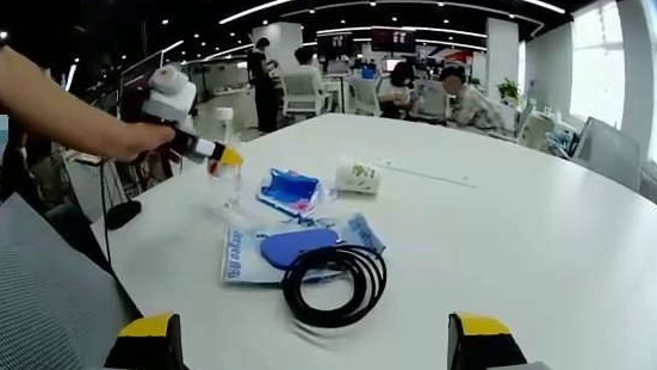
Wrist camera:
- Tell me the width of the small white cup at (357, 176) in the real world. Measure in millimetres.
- 59 mm
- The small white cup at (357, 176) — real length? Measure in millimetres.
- 86 mm
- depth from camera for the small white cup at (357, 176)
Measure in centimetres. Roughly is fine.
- 46 cm
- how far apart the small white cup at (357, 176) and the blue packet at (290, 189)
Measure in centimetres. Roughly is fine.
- 13 cm
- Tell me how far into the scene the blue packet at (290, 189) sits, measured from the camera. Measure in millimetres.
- 476 mm
